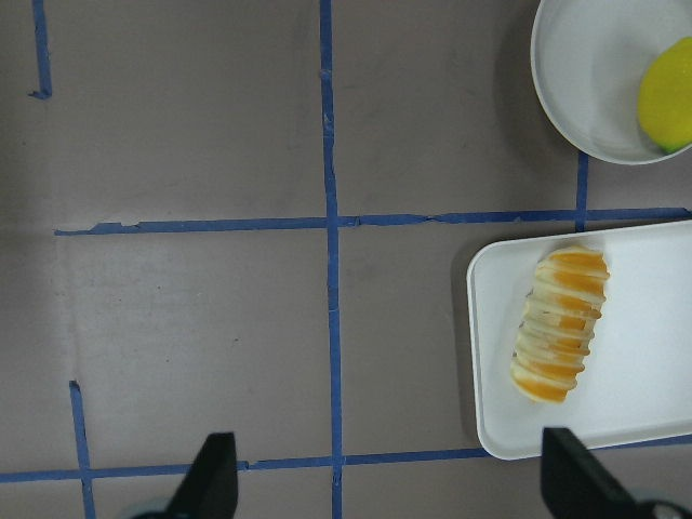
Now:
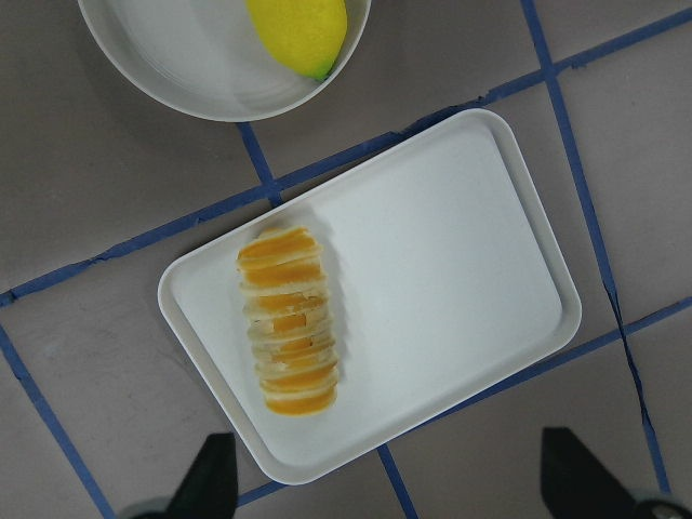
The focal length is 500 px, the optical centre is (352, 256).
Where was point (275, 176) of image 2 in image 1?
[587, 208]
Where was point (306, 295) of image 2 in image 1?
[592, 307]
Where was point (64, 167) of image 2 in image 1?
[444, 140]
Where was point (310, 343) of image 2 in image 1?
[579, 345]
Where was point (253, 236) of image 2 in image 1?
[558, 246]
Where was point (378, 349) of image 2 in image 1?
[601, 373]
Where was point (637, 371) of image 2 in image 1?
out of view
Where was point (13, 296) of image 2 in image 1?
[359, 222]
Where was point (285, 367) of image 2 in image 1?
[553, 356]
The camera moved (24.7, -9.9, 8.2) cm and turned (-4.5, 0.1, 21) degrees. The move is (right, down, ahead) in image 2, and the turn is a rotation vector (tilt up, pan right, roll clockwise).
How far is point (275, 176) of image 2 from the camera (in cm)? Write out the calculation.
Same point in image 1: (587, 208)
Lens distortion: small
Without the rotation = (587, 208) rotated by (4.5, -0.1, -21) degrees = (549, 86)
Parallax in x = 549 - 275 = 274 px
Pixels from centre = 549 - 352 = 197 px
Depth = (focal length · move right - pixels from centre · move ahead) / parallax = (500 · 24.7 - 197 · 8.2) / 274 = (12350 - 1615.4) / 274 = 10734.6 / 274 = 39.2 cm
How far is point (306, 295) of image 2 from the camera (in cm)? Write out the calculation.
Same point in image 1: (592, 307)
Lens distortion: small
Without the rotation = (592, 307) rotated by (4.5, -0.1, -21) degrees = (587, 179)
Parallax in x = 587 - 306 = 281 px
Pixels from centre = 587 - 352 = 235 px
Depth = (focal length · move right - pixels from centre · move ahead) / parallax = (500 · 24.7 - 235 · 8.2) / 281 = (12350 - 1927) / 281 = 10423 / 281 = 37.1 cm
